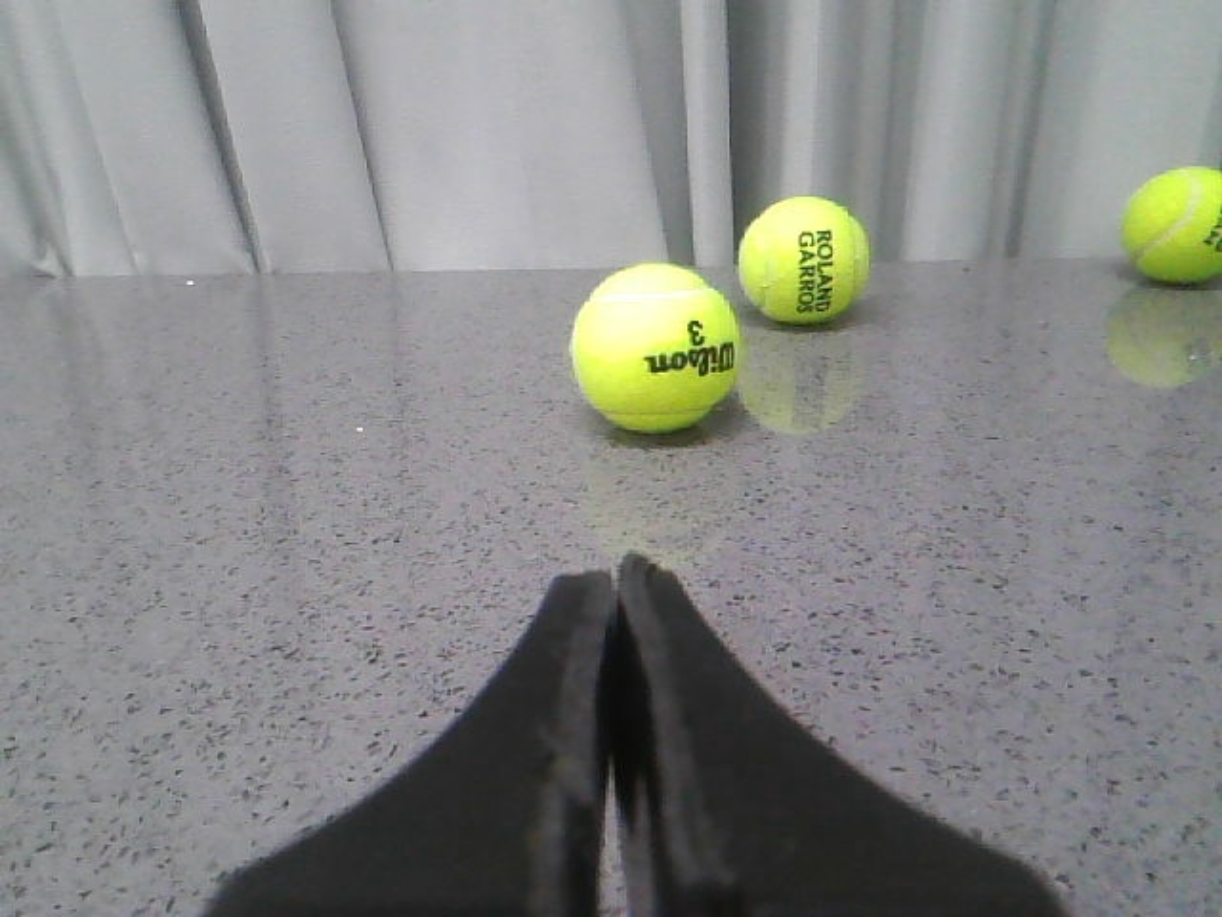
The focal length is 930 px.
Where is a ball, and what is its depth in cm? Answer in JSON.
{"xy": [655, 333], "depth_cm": 34.6}
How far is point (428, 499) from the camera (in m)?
0.342
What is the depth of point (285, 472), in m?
0.369
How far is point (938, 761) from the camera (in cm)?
21.2
